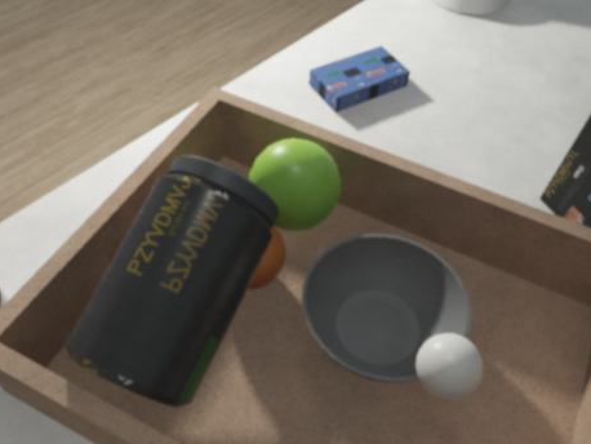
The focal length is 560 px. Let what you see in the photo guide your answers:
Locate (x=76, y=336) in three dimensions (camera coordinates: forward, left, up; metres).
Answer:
(0.334, 0.132, -0.069)

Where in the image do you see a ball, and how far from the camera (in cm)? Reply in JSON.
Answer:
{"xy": [449, 367], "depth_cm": 34.5}

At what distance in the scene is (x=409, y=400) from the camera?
0.41 metres

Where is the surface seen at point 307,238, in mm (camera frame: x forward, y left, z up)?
(507, -11, -15)

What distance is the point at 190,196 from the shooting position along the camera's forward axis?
1.140 ft

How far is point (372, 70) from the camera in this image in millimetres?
639

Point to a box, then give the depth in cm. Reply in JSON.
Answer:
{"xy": [358, 78], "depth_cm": 62.9}

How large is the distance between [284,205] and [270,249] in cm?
3.7

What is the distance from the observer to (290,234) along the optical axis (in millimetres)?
509

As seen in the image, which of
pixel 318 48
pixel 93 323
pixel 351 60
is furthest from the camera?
pixel 318 48

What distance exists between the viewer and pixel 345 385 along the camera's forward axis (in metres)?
0.42

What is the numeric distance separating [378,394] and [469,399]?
6.9cm

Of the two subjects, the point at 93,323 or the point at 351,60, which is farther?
the point at 351,60

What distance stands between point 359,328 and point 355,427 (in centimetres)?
8.0

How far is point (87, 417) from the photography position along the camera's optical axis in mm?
326

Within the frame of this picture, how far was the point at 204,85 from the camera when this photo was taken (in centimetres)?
168.0

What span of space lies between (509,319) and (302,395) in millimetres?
187

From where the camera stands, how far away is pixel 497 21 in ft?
2.48

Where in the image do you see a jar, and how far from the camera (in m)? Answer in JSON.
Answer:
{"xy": [176, 282], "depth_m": 0.332}
